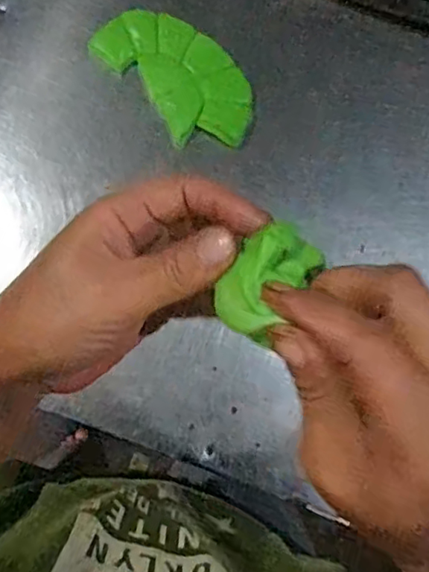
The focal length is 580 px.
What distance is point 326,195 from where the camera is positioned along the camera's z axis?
660 mm

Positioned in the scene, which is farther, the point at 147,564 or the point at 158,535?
the point at 158,535

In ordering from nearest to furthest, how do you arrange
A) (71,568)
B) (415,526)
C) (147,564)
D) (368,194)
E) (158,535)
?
(415,526) → (71,568) → (147,564) → (158,535) → (368,194)

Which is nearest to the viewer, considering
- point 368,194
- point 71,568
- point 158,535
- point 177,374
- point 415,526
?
point 415,526

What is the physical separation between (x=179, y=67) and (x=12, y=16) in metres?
0.218

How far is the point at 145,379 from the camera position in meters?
0.604

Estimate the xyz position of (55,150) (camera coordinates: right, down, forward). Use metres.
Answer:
(-0.177, -0.151, 0.620)

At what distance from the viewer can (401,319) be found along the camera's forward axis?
203mm

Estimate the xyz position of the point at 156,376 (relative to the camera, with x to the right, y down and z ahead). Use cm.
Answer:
(-6.1, 8.9, 60.5)

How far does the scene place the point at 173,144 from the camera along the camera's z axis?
62.5 centimetres

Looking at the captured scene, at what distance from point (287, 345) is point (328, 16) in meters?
0.598

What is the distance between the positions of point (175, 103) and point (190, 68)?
0.046 meters

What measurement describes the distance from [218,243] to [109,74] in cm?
47.7

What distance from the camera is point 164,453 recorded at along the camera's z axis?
60.0 centimetres

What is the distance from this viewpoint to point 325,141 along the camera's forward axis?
0.681m

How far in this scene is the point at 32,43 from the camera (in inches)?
25.22

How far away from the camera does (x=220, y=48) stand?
64.5 centimetres

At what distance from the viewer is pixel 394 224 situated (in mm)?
658

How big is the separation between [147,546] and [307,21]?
59.5cm

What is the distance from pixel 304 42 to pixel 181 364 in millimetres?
413

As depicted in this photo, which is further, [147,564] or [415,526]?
[147,564]

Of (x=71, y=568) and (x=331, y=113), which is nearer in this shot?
(x=71, y=568)

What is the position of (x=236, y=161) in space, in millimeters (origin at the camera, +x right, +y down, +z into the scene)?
(25, -142, 648)
